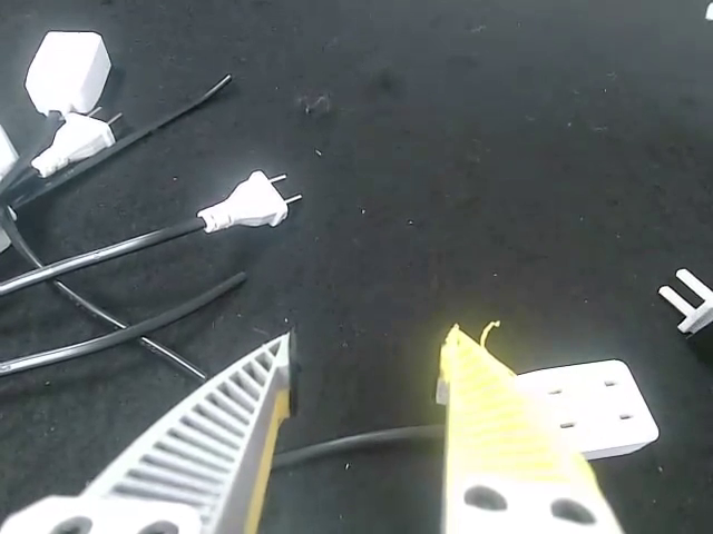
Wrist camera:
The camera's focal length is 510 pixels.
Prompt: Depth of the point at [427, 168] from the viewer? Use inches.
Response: 10.5 inches

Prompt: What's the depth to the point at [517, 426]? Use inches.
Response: 3.6 inches

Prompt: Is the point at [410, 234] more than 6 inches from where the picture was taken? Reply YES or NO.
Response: YES

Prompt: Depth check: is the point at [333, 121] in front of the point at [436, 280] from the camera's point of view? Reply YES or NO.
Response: NO

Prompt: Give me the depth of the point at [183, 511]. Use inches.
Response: 2.7 inches

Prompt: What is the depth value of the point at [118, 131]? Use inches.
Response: 10.6 inches

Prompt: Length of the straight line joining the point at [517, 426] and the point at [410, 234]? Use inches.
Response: 6.1 inches

